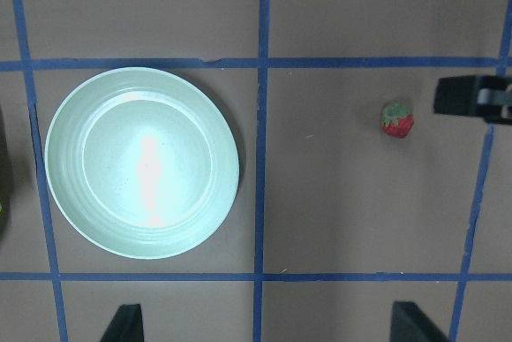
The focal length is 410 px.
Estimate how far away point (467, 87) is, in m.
0.302
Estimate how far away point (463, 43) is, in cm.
40.4
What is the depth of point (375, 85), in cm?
41.7
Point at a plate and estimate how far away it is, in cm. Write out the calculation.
Location: (142, 163)
Edges: (46, 163), (237, 163)
Size in the image = 237 - 46 = 191 px
Physical size ~ 19.5 cm
Depth = focal length * physical size / size in the image = 410 * 19.5 / 191 = 41.9 cm
